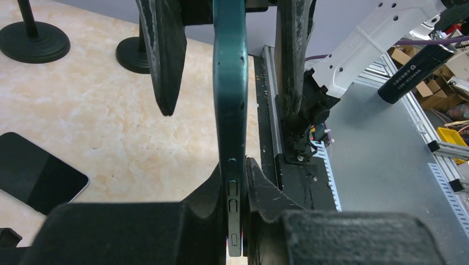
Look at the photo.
Prompt: Give the along-axis distance from the fingertip plane to the phone at (40, 179). I need it in centimeters. Answer in a sentence.
Response: The forward offset of the phone at (40, 179) from the gripper's fingertips along the approach axis is 8.5 centimeters.

Prompt: Work out how far left or right the phone at (40, 179) is from the claw. I need it in centimeters. Answer in a sentence.
Response: To line the gripper up with the phone at (40, 179), it needs to move 28.5 centimeters left.

